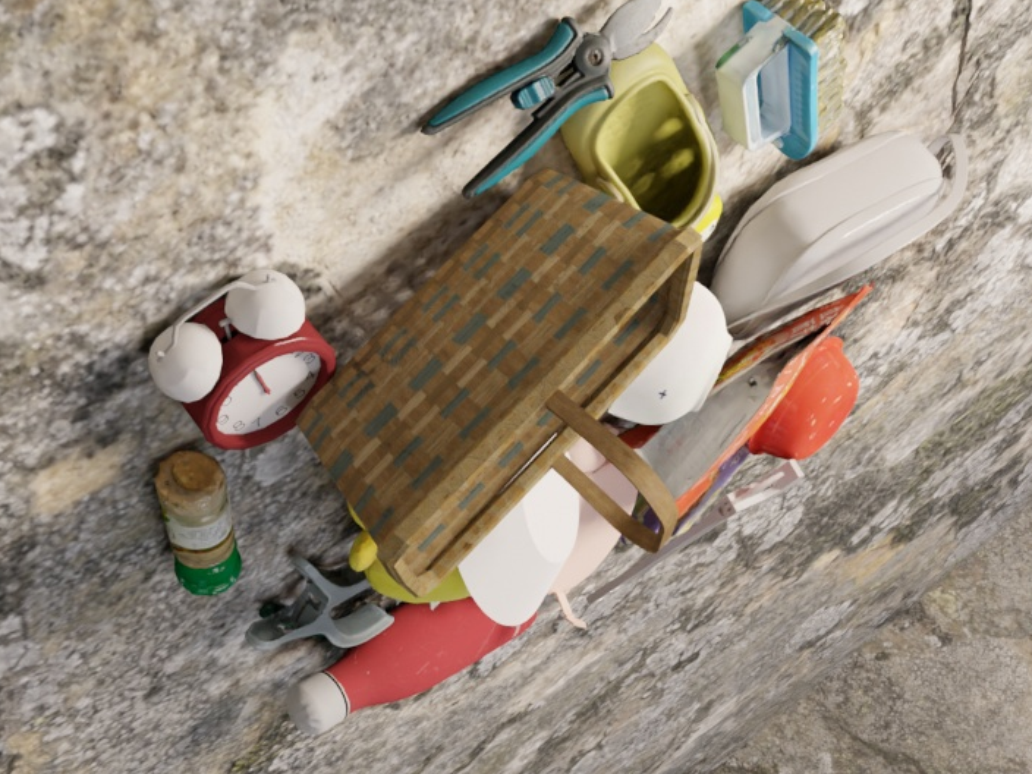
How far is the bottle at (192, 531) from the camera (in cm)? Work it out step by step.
Opposite edges: (183, 449), (213, 595)
Physical span across the line of sight ≈ 8.9 cm
Apparent span = sqrt((213 - 183)^2 + (595 - 449)^2) = 149 px
Focal length ≈ 1350 px
Depth = focal length * physical span / apparent span = 1350 * 8.9 / 149 = 80.6 cm
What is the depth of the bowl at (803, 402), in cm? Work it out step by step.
Opposite edges: (840, 338), (756, 454)
Physical span across the line of sight ≈ 12.9 cm
Apparent span = sqrt((840 - 756)^2 + (454 - 338)^2) = 143 px
Depth = focal length * physical span / apparent span = 1350 * 12.9 / 143 = 121.8 cm
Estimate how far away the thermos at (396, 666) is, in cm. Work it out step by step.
Opposite edges: (291, 718), (532, 619)
Physical span across the line of sight ≈ 21.5 cm
Apparent span = sqrt((532 - 291)^2 + (718 - 619)^2) = 261 px
Depth = focal length * physical span / apparent span = 1350 * 21.5 / 261 = 111.2 cm
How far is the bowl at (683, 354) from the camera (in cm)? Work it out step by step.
Opposite edges: (714, 295), (628, 423)
Physical span across the line of sight ≈ 11.2 cm
Apparent span = sqrt((714 - 628)^2 + (423 - 295)^2) = 154 px
Depth = focal length * physical span / apparent span = 1350 * 11.2 / 154 = 98.2 cm
